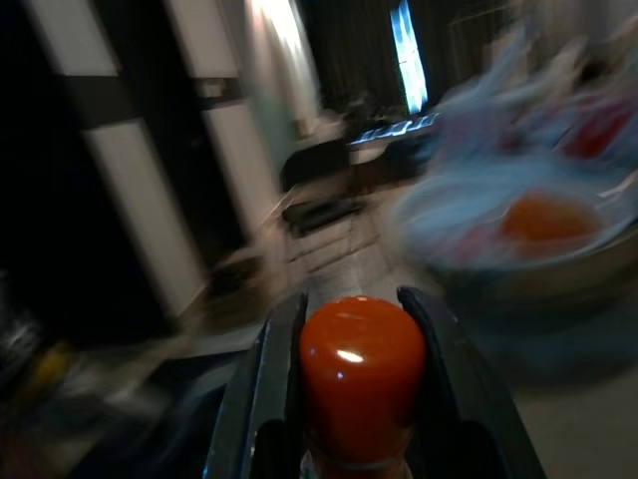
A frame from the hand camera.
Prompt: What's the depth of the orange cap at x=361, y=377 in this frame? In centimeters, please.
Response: around 7.1 centimeters

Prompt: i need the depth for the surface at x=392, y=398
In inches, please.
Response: around 2.8 inches

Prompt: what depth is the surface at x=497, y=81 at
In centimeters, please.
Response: around 46.7 centimeters

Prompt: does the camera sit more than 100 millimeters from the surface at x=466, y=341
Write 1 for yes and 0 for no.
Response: 0

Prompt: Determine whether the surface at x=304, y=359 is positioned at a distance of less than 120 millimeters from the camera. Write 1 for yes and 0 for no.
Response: 1

